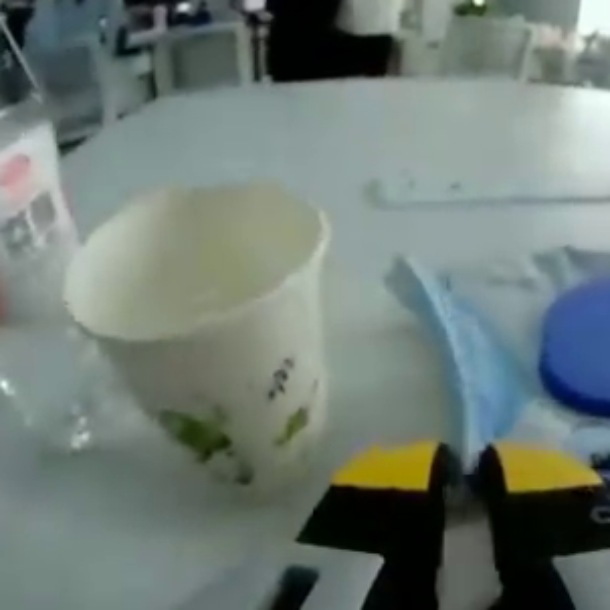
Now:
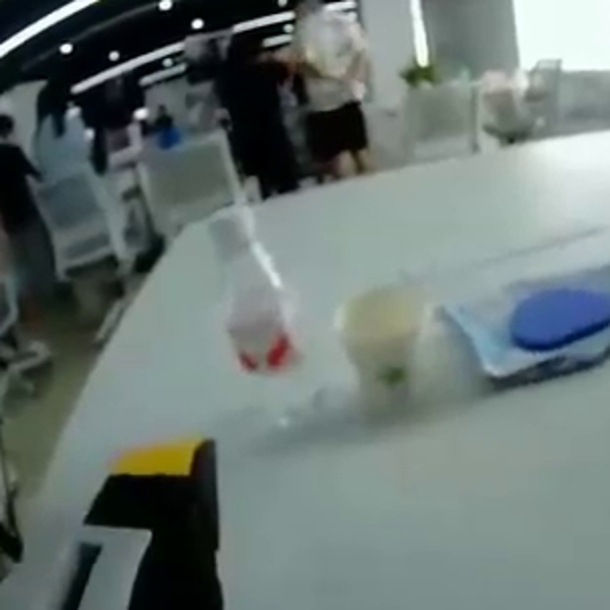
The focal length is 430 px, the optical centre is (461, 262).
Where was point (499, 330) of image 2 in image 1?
[515, 345]
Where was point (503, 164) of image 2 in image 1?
[544, 97]
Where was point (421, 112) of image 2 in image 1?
[463, 43]
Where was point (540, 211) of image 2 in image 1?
[597, 155]
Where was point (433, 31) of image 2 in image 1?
out of view
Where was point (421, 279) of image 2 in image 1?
[392, 206]
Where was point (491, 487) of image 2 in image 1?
out of view
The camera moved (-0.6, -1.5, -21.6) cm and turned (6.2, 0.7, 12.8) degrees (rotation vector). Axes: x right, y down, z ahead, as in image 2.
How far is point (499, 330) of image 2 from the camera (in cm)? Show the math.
Same point in image 1: (515, 345)
Lens distortion: small
Without the rotation = (515, 345) rotated by (-6.2, -0.7, -12.8) degrees = (534, 380)
Shift in y = 380 - 330 = 50 px
Pixels from centre = 380 - 262 = 118 px
Depth = (focal length × move down - pixels from centre × move ahead) / shift = (430 × (-1.5) - 118 × (-21.6)) / 50 = (-645 - (-2548.8)) / 50 = 1903.8 / 50 = 38.1 cm
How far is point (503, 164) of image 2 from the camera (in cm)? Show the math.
Same point in image 1: (544, 97)
Lens distortion: too large to triangulate
Estimated depth ≈ 96.4 cm
